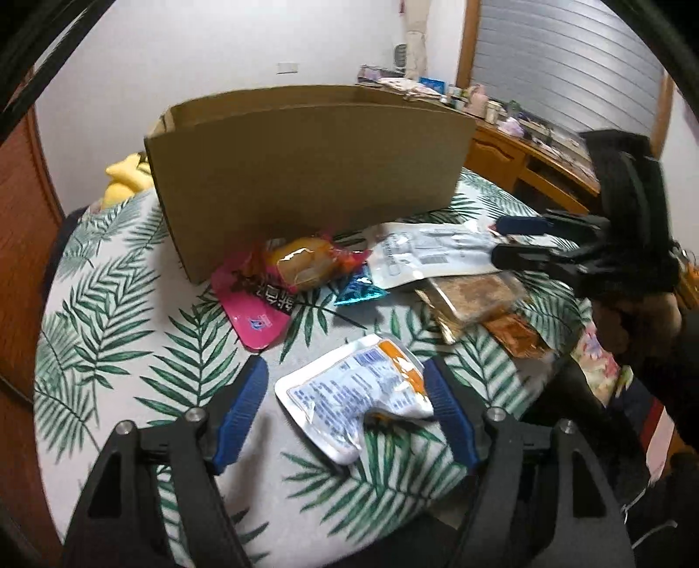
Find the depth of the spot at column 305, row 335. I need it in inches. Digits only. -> 6.8
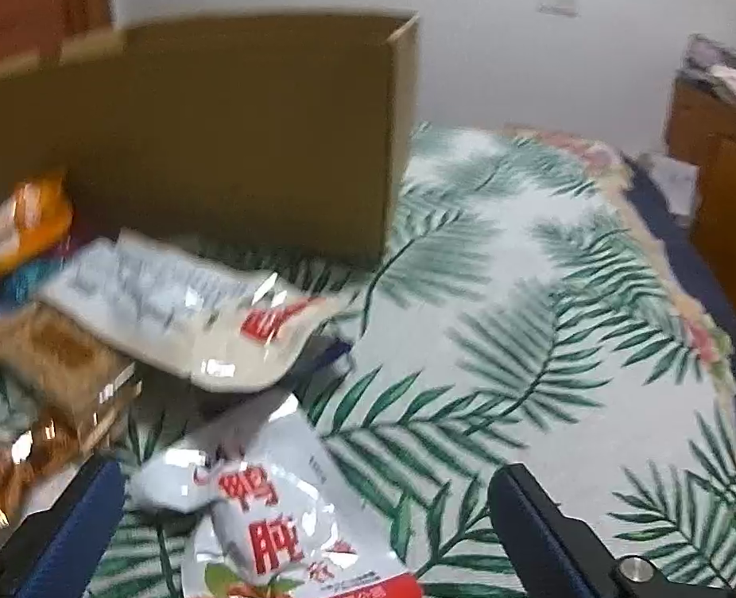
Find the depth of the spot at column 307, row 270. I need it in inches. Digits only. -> 10.6
